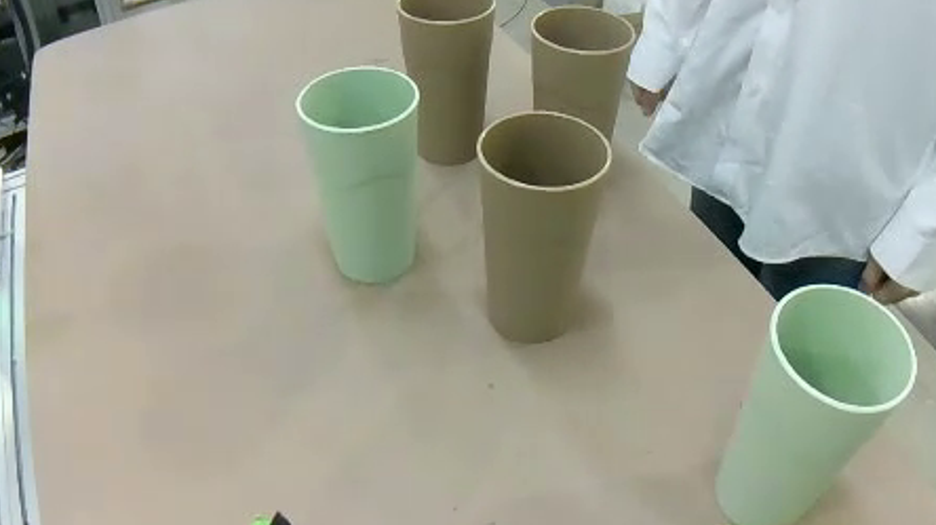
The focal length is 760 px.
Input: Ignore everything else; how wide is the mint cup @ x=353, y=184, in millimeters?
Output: Approximately 72 millimeters.
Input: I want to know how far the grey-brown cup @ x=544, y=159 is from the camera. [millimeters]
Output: Approximately 529 millimeters.
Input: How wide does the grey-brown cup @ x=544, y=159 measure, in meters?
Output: Approximately 0.071 meters.
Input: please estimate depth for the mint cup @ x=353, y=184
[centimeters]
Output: Approximately 53.4 centimeters.
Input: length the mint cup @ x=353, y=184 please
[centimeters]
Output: Approximately 17.1 centimeters.
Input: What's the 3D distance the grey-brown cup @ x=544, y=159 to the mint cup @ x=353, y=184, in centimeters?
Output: Approximately 13.8 centimeters.
